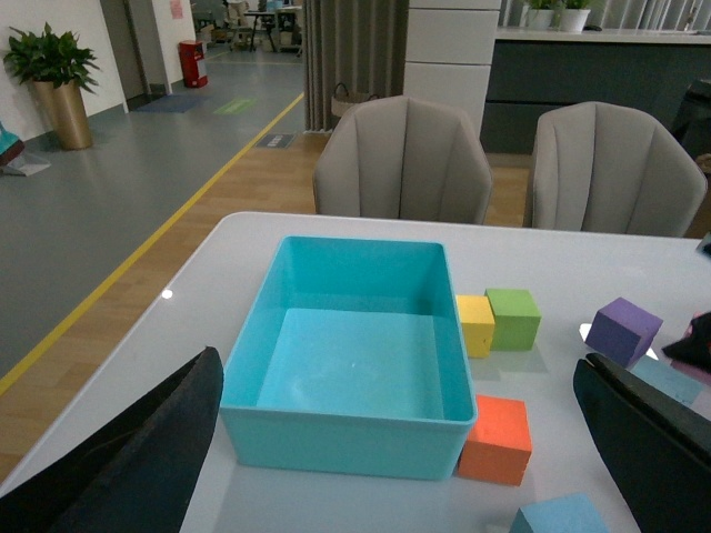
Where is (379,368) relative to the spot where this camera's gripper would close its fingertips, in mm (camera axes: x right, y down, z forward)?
(23, 103, 471)

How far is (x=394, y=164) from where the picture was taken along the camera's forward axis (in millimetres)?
1025

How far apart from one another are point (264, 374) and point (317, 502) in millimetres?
173

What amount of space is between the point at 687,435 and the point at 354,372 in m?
0.507

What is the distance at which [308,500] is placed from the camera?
1.403ft

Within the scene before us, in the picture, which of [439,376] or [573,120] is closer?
[439,376]

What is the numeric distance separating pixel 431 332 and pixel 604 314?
22.5 cm

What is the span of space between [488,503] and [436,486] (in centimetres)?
5.1

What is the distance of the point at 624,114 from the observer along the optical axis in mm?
997

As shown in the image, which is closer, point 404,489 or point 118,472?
point 118,472

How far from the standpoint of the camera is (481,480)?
1.450ft

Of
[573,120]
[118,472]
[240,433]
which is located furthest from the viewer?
[573,120]

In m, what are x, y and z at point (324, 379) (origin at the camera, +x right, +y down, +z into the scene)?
(-0.037, 0.134, 0.556)

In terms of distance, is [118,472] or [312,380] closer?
[118,472]

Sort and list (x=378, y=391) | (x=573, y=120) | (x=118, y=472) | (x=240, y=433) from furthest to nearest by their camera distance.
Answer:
1. (x=573, y=120)
2. (x=378, y=391)
3. (x=240, y=433)
4. (x=118, y=472)

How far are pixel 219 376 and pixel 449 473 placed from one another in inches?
15.56

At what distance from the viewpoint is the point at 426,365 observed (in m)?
0.574

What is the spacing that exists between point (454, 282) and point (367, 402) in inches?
11.90

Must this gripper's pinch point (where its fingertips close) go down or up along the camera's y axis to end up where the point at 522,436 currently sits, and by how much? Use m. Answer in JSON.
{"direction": "down", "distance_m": 0.134}

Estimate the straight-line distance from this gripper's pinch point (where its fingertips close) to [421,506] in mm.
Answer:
384

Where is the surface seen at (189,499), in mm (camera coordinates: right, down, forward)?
(-33, 45, 87)

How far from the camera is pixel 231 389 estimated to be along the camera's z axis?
0.433 m

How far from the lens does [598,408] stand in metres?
0.092

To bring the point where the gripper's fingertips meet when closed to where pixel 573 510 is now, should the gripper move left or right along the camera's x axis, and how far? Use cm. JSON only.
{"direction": "right", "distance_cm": 16.9}

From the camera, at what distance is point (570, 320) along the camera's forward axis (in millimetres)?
661

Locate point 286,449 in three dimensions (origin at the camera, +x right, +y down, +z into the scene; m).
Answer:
(-0.066, 0.169, 0.423)

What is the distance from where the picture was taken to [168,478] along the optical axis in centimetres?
7.8
